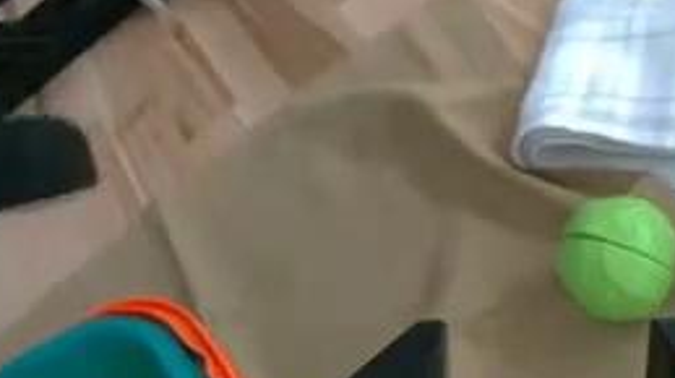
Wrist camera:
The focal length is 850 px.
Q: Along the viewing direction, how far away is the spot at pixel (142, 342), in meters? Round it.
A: 0.36
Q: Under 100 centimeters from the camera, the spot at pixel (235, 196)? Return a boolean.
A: True
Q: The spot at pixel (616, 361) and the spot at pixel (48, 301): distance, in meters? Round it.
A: 0.37
